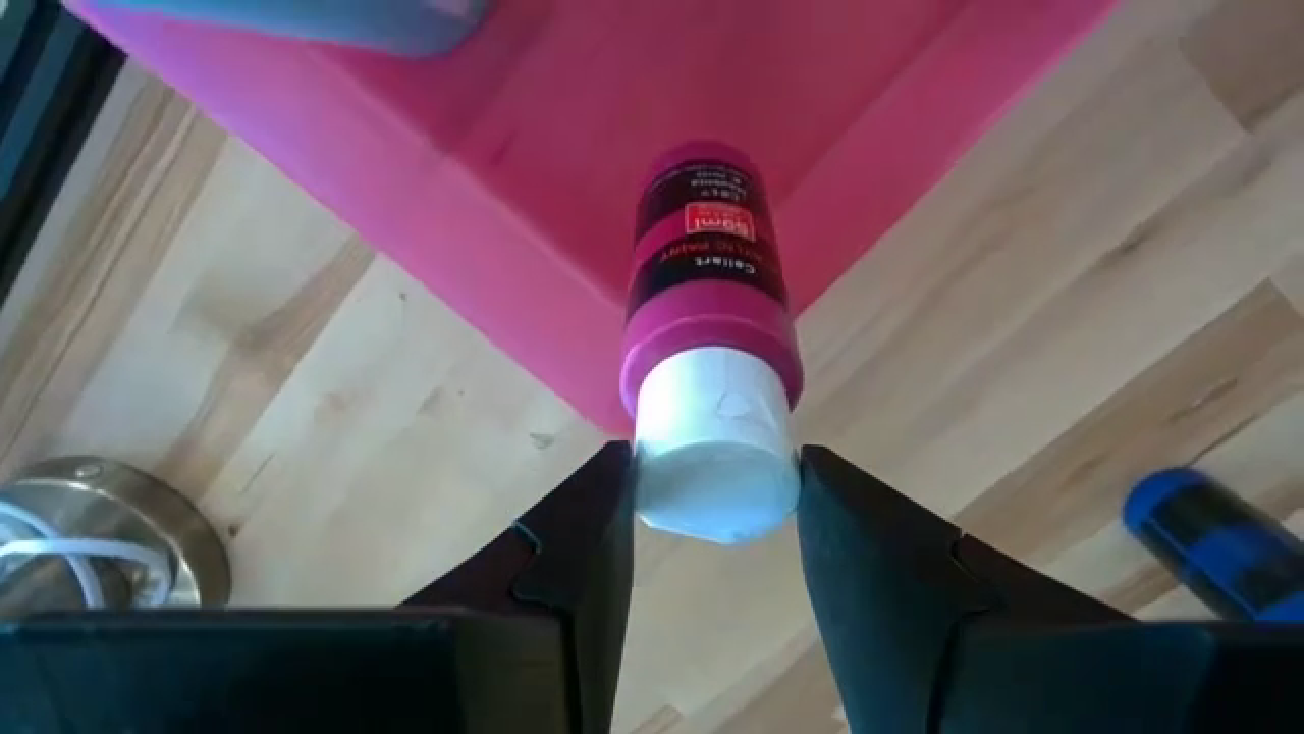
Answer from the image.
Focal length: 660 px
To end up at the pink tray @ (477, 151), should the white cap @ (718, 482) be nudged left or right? Left
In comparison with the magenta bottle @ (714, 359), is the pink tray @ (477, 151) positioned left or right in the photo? Left
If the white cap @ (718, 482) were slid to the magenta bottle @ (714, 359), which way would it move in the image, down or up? Up
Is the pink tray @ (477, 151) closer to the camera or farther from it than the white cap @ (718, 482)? Farther
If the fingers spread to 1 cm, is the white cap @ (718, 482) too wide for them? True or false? True
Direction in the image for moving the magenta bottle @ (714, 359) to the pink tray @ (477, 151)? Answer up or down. Up
